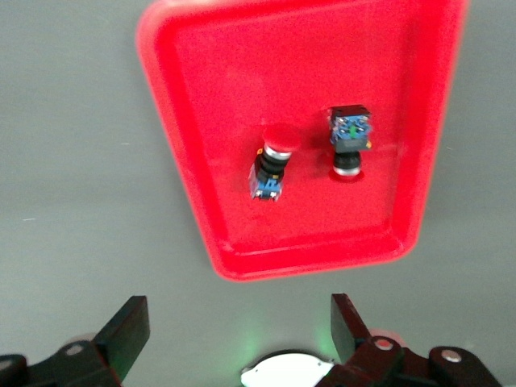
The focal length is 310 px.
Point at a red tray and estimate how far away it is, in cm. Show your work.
Location: (234, 68)
Endpoints: (168, 140), (438, 140)
Apparent span = 438 - 168 = 270 px
Physical span ≈ 26.8 cm
Depth = focal length * physical span / apparent span = 310 * 26.8 / 270 = 30.8 cm
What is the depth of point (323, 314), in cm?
52.7
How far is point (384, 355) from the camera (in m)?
0.10
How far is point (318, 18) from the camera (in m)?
0.27
